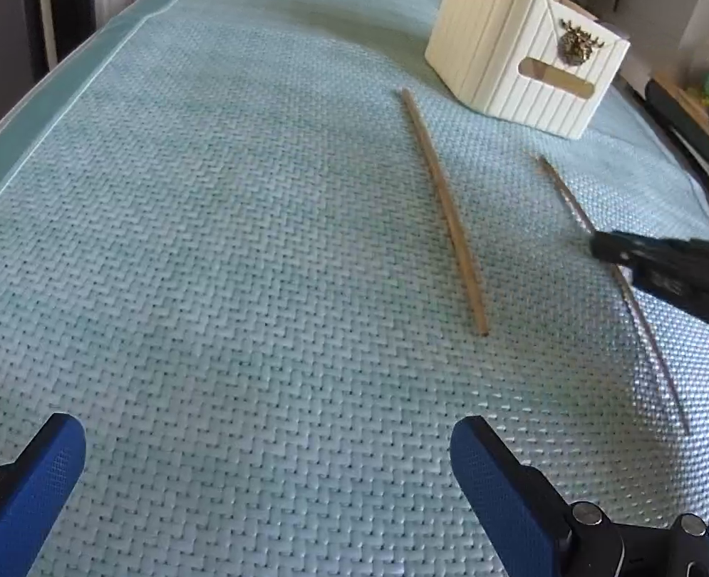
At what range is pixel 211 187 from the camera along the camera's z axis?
0.706 feet

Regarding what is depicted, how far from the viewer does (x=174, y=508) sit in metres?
0.12

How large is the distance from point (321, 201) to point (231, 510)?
16.0cm

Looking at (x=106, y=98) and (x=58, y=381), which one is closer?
(x=58, y=381)

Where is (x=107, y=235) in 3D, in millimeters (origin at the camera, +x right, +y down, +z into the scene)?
(-112, -25, 178)

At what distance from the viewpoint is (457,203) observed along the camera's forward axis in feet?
0.86

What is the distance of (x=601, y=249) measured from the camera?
0.27m

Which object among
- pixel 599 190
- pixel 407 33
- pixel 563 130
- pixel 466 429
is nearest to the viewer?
pixel 466 429

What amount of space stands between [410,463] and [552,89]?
35.2 cm

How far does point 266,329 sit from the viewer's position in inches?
6.80

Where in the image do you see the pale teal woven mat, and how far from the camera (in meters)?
[198, 249], 0.188 meters

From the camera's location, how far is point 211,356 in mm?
158

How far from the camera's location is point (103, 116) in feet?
0.76

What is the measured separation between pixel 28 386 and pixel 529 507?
0.16m

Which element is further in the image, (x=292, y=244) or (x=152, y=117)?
(x=152, y=117)

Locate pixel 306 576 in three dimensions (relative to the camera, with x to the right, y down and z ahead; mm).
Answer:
(-11, 92, 119)

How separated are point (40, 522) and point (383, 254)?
18.5 centimetres

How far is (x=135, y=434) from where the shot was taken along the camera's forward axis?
13.0 centimetres
